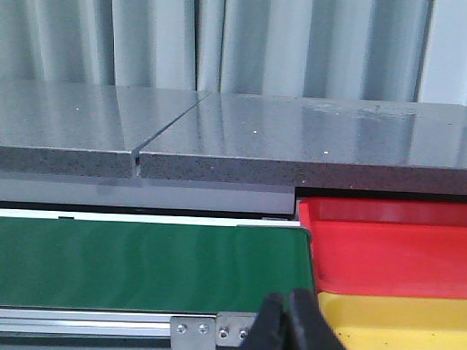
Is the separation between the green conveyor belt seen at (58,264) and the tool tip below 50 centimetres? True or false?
True.
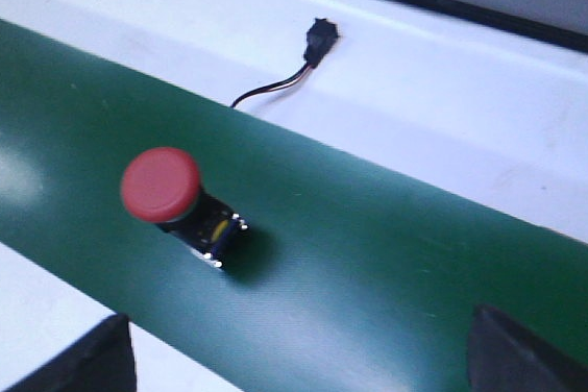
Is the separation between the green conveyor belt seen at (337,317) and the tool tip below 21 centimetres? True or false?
True.
